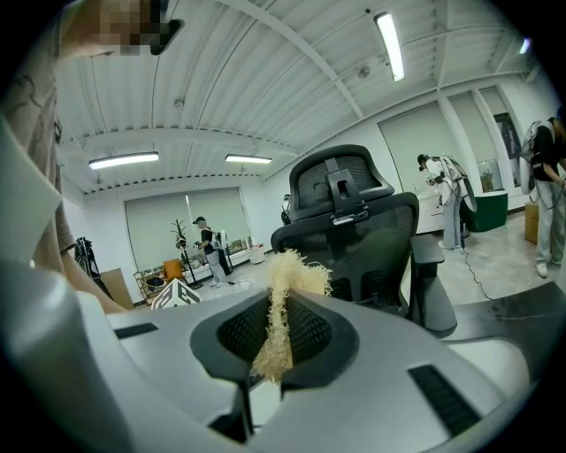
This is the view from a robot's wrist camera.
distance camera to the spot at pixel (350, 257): 41.7 centimeters
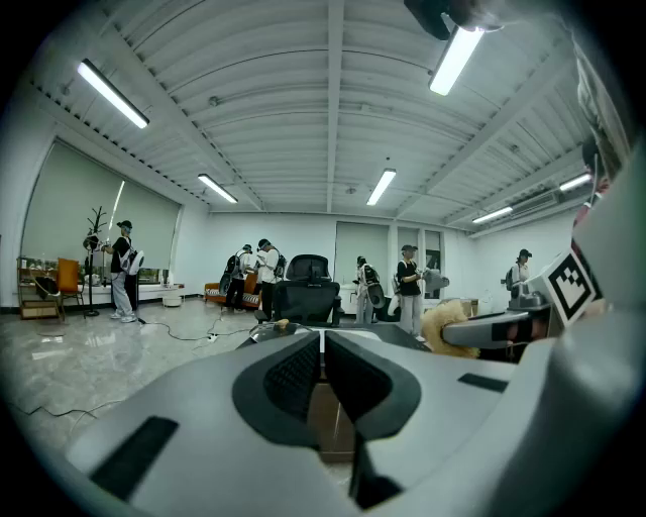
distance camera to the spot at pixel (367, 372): 6.1 centimeters
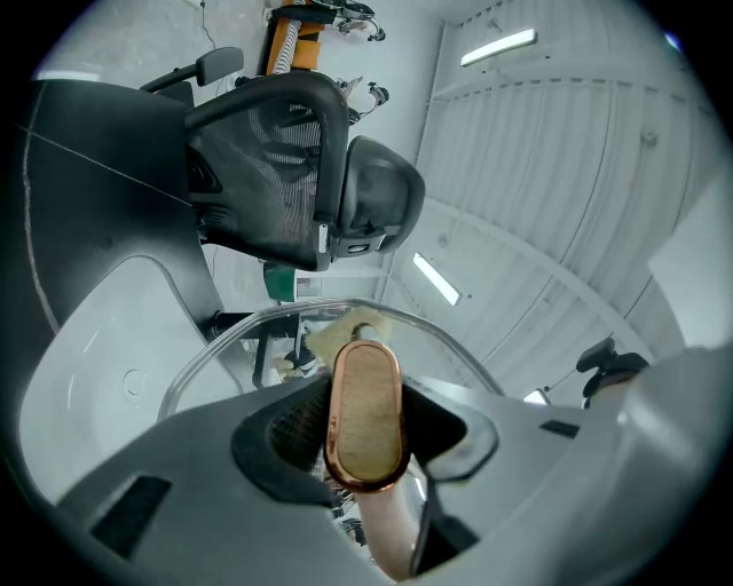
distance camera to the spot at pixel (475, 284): 204.8 centimeters
